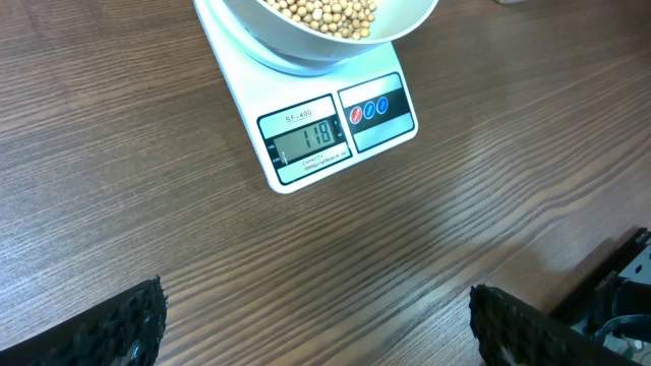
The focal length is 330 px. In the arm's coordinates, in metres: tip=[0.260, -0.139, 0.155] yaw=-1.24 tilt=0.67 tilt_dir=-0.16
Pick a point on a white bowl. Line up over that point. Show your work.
White bowl: pixel (297, 41)
Where the gripper would land: (247, 253)
Gap right in the image ≈ 0.013 m
Gap up in the image ≈ 0.129 m
Image right, in the arm's axes = (cos(yaw), sin(yaw)) = (cos(-1.24), sin(-1.24)) = (0.325, -0.946)
Image up, in the arm's axes = (-sin(yaw), cos(yaw)) = (0.946, 0.325)
Move = gap right × image right + gap up × image up = 0.013 × (0.325, -0.946) + 0.129 × (0.946, 0.325) = (0.126, 0.030) m
Goal = tip + move = (0.260, -0.139) + (0.126, 0.030) = (0.386, -0.109) m
Length of the move = √(0.126² + 0.030²) = 0.130 m
Already lined up (within 0.02 m)? 0.130 ≥ 0.02, so no
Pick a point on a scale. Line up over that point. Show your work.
Scale: pixel (329, 113)
Where the gripper would land: (247, 253)
Gap right in the image ≈ 0.059 m
Gap up in the image ≈ 0.112 m
Image right, in the arm's axes = (cos(yaw), sin(yaw)) = (cos(-1.24), sin(-1.24)) = (0.325, -0.946)
Image up, in the arm's axes = (-sin(yaw), cos(yaw)) = (0.946, 0.325)
Move = gap right × image right + gap up × image up = 0.059 × (0.325, -0.946) + 0.112 × (0.946, 0.325) = (0.125, -0.019) m
Goal = tip + move = (0.260, -0.139) + (0.125, -0.019) = (0.385, -0.158) m
Length of the move = √(0.125² + (-0.019)²) = 0.126 m
Already lined up (within 0.02 m)? 0.126 ≥ 0.02, so no
